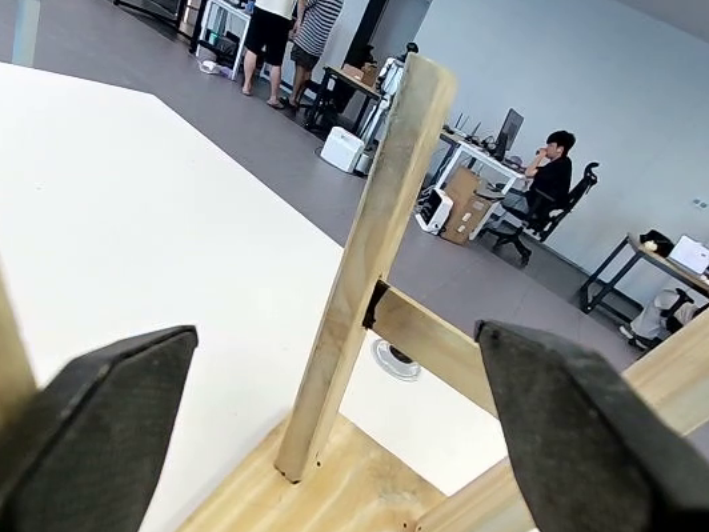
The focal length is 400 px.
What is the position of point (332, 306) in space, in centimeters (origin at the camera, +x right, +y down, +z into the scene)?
(-0.9, 1.7, 16.6)

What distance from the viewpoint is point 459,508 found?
0.18 m

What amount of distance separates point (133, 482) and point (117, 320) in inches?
8.54

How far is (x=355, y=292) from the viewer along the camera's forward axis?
16.1 centimetres

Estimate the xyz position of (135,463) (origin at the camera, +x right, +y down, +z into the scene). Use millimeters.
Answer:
(-39, 35, 69)

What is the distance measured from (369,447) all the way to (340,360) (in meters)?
0.10

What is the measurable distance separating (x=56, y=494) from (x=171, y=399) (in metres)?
0.03

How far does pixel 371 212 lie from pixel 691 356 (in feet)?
0.35

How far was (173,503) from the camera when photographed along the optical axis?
0.18m

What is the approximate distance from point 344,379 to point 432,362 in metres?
0.05

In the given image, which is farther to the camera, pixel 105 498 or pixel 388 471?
pixel 388 471

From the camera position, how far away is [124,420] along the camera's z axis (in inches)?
2.64

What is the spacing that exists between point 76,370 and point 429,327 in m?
0.13

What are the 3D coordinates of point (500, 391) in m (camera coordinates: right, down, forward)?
(0.032, 0.028, 0.088)

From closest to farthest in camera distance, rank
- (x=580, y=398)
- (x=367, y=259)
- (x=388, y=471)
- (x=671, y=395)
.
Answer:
(x=580, y=398) → (x=671, y=395) → (x=367, y=259) → (x=388, y=471)

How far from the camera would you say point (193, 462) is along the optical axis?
0.645 feet

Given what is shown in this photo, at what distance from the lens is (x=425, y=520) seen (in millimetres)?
205

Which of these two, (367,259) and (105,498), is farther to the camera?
(367,259)

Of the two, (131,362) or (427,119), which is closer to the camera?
(131,362)

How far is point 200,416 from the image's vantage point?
0.714 ft

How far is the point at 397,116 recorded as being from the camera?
0.456 ft

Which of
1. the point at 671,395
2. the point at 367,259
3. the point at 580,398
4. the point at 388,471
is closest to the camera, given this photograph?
the point at 580,398

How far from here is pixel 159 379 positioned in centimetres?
8.0
